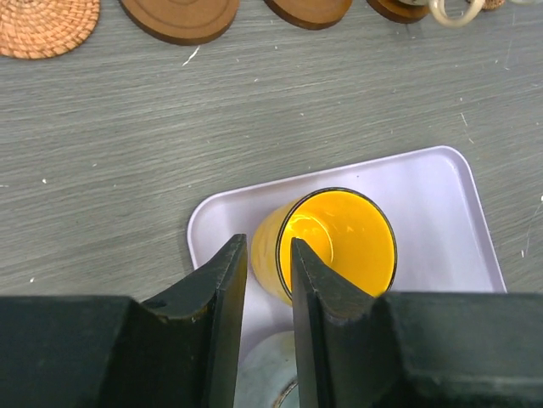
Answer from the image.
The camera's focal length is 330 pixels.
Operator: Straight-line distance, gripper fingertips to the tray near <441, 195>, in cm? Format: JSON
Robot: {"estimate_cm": 27.9}
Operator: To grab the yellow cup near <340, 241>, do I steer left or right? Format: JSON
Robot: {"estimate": "right"}
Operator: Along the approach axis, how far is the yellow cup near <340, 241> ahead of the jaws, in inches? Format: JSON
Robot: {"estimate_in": 2.9}
